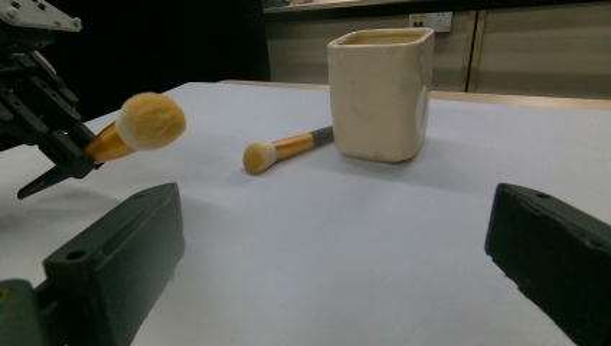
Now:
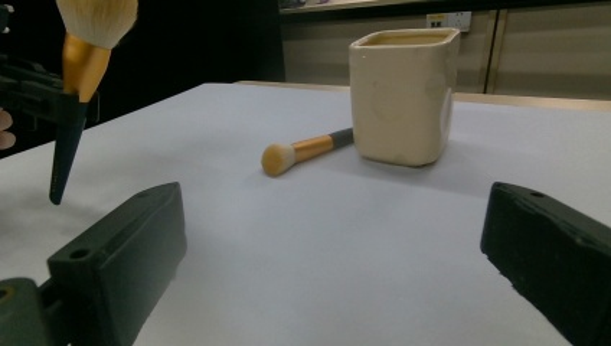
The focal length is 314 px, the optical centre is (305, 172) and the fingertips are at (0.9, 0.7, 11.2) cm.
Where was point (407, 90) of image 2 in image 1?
[383, 88]
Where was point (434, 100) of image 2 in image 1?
[409, 98]
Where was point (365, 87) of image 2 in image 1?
[343, 85]
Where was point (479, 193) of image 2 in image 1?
[457, 189]
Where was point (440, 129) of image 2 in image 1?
[416, 126]
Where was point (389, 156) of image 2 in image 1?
[368, 153]
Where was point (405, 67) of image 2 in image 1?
[380, 65]
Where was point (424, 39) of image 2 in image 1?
[399, 39]
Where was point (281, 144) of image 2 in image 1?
[262, 143]
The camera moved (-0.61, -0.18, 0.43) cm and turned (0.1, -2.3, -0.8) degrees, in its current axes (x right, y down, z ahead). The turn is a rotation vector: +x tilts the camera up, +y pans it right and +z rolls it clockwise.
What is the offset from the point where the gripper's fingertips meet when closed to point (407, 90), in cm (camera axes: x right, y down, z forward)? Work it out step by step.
Same point in image 1: (383, 88)
Lens distortion: small
Corrected for the turn = (383, 88) rotated by (-0.1, 2.3, 0.8) degrees = (398, 89)
Shift in x = 398 − 407 = -9 px, too small to triangulate
Estimated depth ≈ 25.0 cm
Right of the camera = (x − centre x) × depth ÷ focal length = (407 − 305) × 25.0 ÷ 314 = 8.1 cm
Down from the camera = (y − centre y) × depth ÷ focal length = (90 − 172) × 25.0 ÷ 314 = -6.5 cm
Offset = (right, down, depth) − fingertips = (8.1, -6.5, 25.0) − (0.9, 0.7, 11.2) = (7.2, -7.2, 13.8) cm
Between the fingers? no
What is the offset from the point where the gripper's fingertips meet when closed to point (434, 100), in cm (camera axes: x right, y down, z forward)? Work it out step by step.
Same point in image 1: (409, 98)
Lens distortion: small
Corrected for the turn = (409, 98) rotated by (-0.1, 2.3, 0.8) degrees = (424, 99)
Shift in x = 424 − 434 = -10 px
Pixels from centre = 424 − 305 = 119 px
Depth = (focal length × move right − pixels from centre × move ahead) ÷ shift = (314 × (-0.61) − 119 × 0.43) ÷ (-10) = (-191.54 − 51.17) ÷ (-10) = -242.71 ÷ (-10) = 24.3 cm
Right of the camera = (x − centre x) × depth ÷ focal length = (434 − 305) × 24.3 ÷ 314 = 10.0 cm
Down from the camera = (y − centre y) × depth ÷ focal length = (100 − 172) × 24.3 ÷ 314 = -5.6 cm
Offset = (right, down, depth) − fingertips = (10.0, -5.6, 24.3) − (0.9, 0.7, 11.2) = (9.1, -6.3, 13.1) cm
Between the fingers? no
